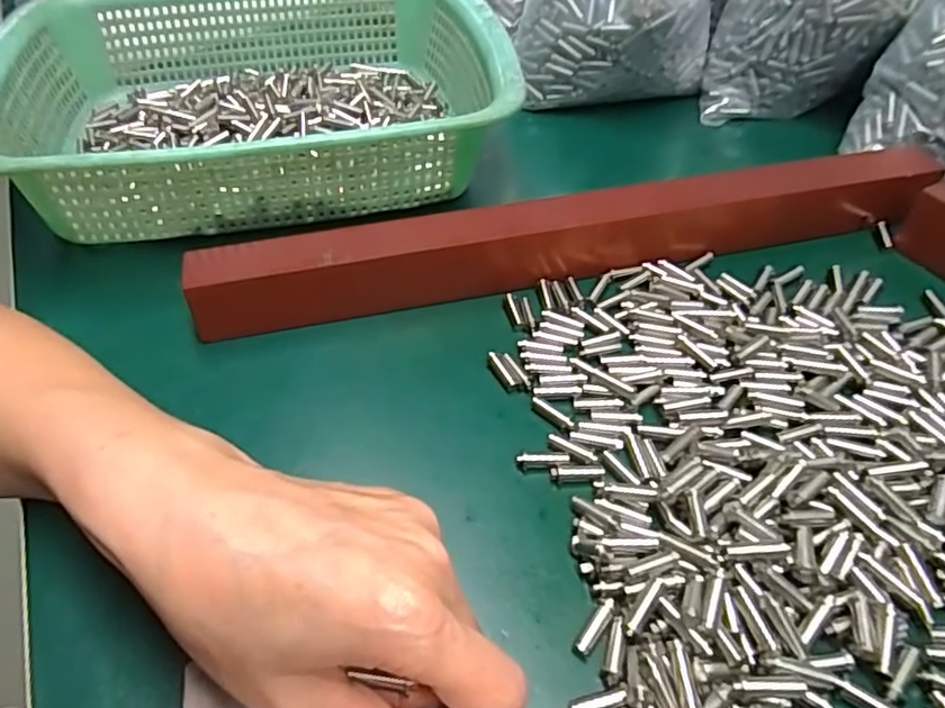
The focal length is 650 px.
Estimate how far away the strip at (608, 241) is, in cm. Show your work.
Edge pixels: (181, 293), (942, 175)
Actual size ≈ 39.6 cm
Size in the image = √((942 − 181)² + (293 − 175)²) = 770 px
Depth = focal length × actual size ÷ size in the image = 650 × 39.6 ÷ 770 = 33.4 cm
